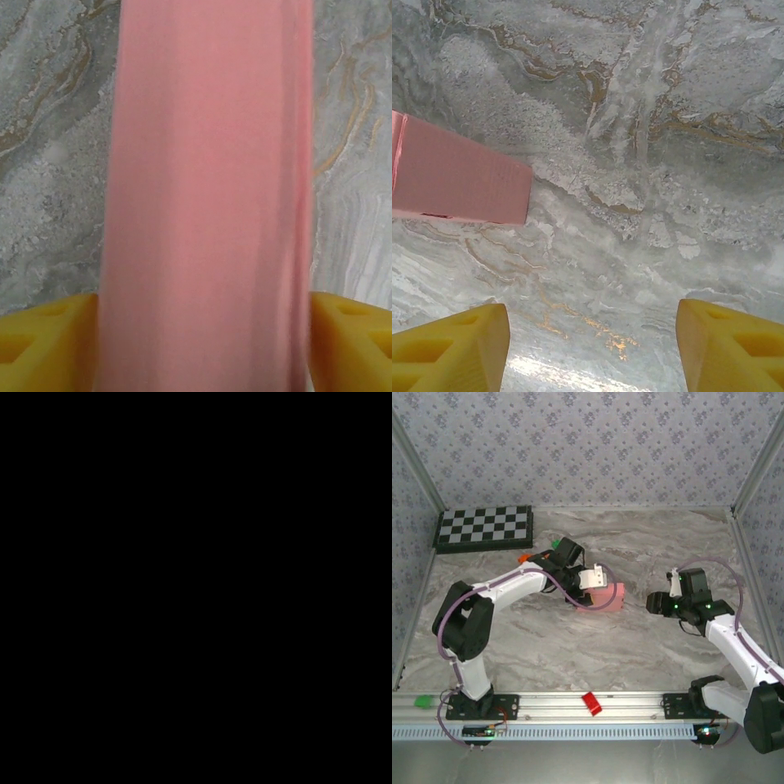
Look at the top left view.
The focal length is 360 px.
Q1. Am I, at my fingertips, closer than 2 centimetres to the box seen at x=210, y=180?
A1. no

